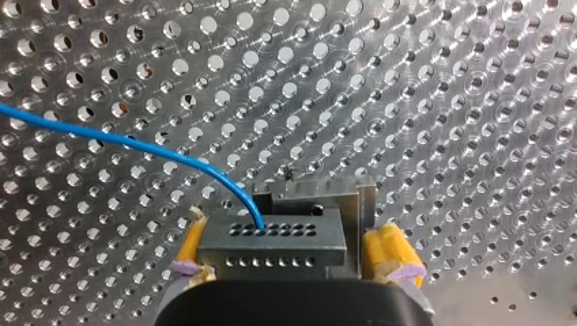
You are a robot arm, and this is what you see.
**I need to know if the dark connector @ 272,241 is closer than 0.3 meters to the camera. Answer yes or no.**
yes

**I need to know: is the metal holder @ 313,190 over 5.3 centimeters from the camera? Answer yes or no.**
yes

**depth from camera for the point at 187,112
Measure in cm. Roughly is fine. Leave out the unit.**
24

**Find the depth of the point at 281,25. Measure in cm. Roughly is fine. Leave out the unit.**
23

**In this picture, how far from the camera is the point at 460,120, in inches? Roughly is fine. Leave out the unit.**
10

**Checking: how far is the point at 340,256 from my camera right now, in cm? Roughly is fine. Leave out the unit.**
11

